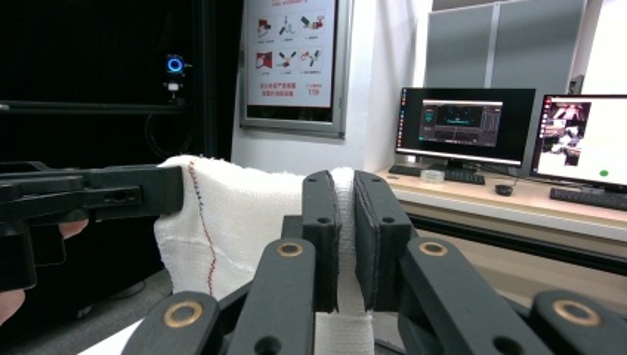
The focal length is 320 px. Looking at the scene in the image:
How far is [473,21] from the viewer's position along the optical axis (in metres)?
1.665

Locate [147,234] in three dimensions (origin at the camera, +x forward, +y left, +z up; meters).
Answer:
(1.657, 0.858, -0.297)

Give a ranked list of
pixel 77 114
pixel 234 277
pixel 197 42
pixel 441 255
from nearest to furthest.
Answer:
pixel 441 255 < pixel 234 277 < pixel 77 114 < pixel 197 42

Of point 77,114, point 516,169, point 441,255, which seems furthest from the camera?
point 516,169

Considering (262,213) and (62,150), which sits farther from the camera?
(62,150)

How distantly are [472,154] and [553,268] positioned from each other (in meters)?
0.617

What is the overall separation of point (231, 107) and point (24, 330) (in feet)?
4.094

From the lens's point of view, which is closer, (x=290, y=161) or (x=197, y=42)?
(x=197, y=42)

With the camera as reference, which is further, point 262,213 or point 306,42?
point 306,42

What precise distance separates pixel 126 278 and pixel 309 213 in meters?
1.873

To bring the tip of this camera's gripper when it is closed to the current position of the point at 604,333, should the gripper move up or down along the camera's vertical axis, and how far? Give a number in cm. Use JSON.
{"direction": "down", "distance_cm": 1.7}

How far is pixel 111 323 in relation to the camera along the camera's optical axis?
59.13 inches

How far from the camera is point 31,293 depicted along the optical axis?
1.286 metres

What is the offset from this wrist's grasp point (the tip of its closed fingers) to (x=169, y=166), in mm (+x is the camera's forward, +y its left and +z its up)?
(50, 81, 12)

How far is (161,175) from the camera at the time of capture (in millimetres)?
159

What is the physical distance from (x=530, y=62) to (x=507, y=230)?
91.3cm

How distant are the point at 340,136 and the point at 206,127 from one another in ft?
2.033

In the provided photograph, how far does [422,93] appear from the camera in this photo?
166.1 centimetres

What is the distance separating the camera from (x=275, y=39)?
1.546m

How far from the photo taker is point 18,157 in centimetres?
107.0

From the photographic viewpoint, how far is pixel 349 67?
1398mm

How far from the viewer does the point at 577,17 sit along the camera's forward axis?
144.5 cm

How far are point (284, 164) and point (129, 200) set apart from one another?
1499 mm

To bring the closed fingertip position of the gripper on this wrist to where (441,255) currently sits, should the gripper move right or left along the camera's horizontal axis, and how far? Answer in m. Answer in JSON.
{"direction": "right", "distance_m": 0.019}

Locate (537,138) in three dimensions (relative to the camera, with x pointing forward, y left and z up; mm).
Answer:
(1397, -984, 170)

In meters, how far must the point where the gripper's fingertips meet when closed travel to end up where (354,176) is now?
0.010

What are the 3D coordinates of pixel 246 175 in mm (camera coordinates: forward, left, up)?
(144, 30, 1)
